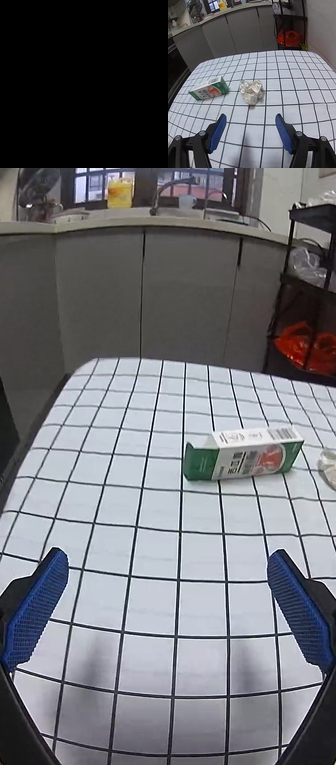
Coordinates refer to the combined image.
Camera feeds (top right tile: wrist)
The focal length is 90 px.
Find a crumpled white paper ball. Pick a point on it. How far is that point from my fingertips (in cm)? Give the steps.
Where the fingertips would meet: at (251, 119), depth ≈ 12.9 cm
Crumpled white paper ball: at (252, 91), depth ≈ 19.3 cm
Forward = object depth - fingertip depth = 19.3 - 12.9 = 6.4 cm
Right of the fingertips ≈ 0.2 cm
Down from the fingertips ≈ -4.4 cm
Distance = √(forward² + right² + down²) = √(6.4² + 0.2² + (-4.4)²) = 7.8 cm
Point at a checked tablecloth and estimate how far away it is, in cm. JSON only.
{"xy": [301, 100], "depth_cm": 19.2}
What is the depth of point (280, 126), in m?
0.095
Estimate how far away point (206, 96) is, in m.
0.252
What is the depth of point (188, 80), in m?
0.385
